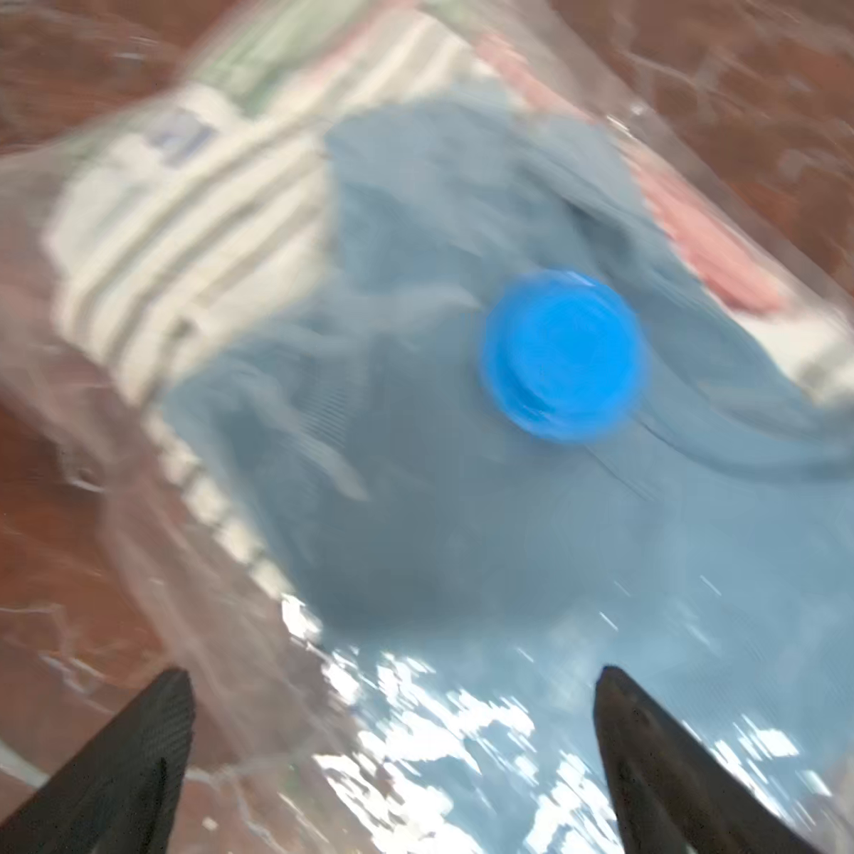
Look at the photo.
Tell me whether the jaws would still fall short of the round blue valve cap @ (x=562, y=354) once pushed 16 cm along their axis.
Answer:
no
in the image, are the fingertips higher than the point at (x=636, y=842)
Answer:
Yes.
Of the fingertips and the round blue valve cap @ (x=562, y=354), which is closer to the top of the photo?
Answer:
The round blue valve cap @ (x=562, y=354) is nearer the top of the photo than the fingertips.
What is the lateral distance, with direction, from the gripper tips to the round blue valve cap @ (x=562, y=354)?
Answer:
Probably 5.5 cm right.
